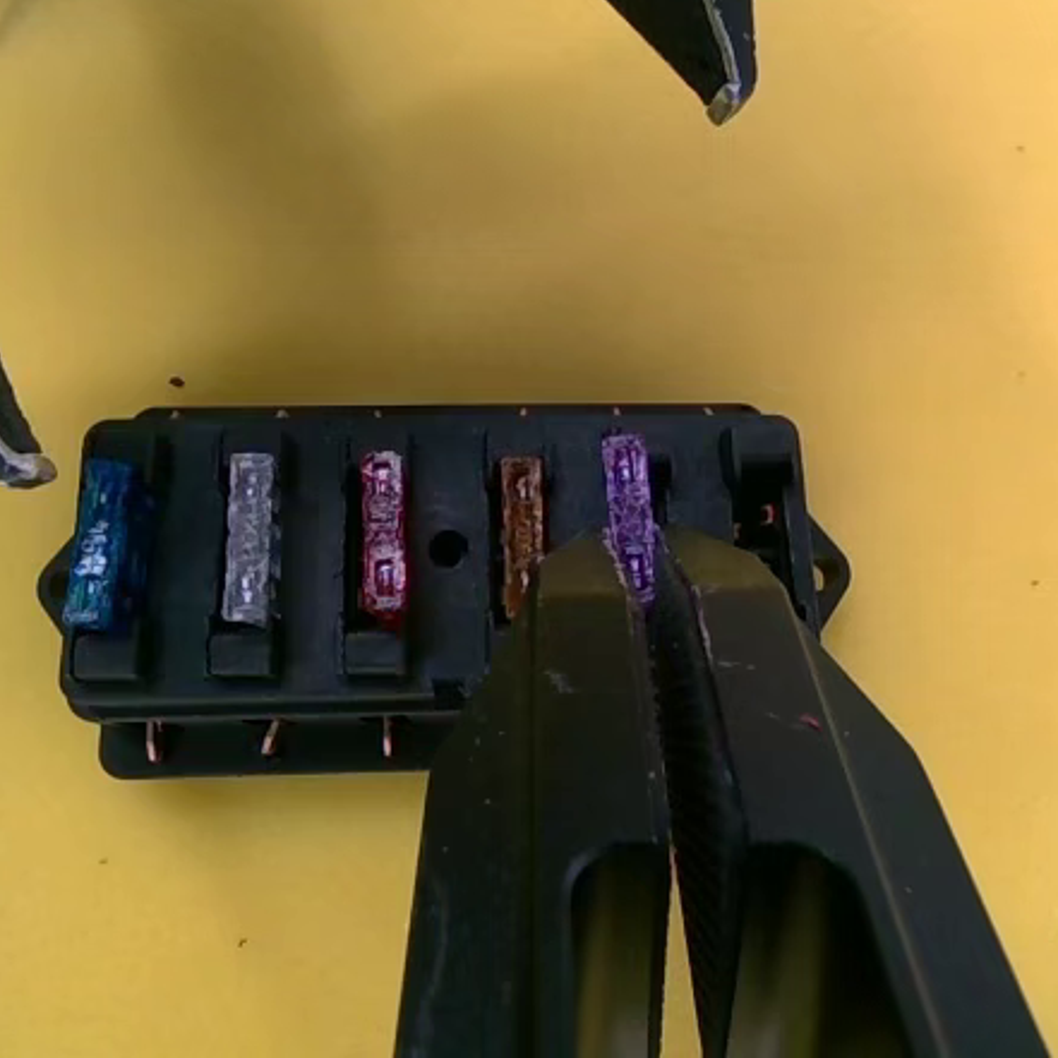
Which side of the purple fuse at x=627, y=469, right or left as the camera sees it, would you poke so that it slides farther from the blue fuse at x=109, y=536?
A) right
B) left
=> B) left
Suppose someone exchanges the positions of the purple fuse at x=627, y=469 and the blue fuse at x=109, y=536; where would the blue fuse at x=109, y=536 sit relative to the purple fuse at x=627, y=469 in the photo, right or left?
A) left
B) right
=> B) right
